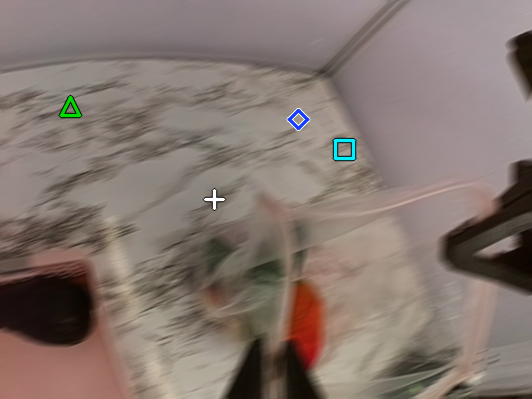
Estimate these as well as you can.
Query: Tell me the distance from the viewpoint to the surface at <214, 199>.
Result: 413 millimetres
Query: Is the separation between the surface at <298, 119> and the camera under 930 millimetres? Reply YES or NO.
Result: YES
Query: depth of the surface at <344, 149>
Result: 633 millimetres
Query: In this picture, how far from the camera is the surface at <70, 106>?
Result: 338 millimetres
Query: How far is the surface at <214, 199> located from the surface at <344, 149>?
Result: 359 millimetres
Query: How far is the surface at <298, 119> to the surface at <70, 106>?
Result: 447 millimetres
